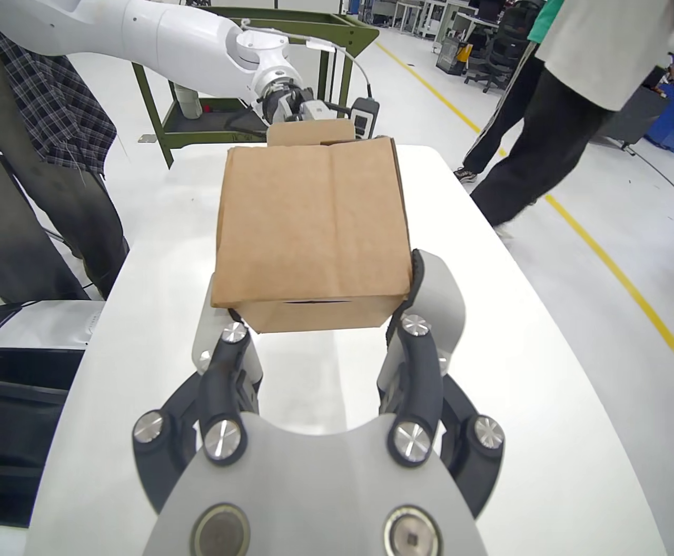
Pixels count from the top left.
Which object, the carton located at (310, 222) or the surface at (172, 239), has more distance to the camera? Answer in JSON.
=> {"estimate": "surface at (172, 239)"}
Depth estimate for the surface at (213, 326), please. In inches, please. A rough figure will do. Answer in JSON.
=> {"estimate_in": 4}
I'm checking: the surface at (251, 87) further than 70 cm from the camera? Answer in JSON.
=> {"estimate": false}
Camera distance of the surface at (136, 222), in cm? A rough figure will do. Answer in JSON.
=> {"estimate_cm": 135}
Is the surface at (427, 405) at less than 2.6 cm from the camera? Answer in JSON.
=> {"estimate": false}
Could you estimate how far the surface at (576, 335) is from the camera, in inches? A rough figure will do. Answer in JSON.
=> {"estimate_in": 46}
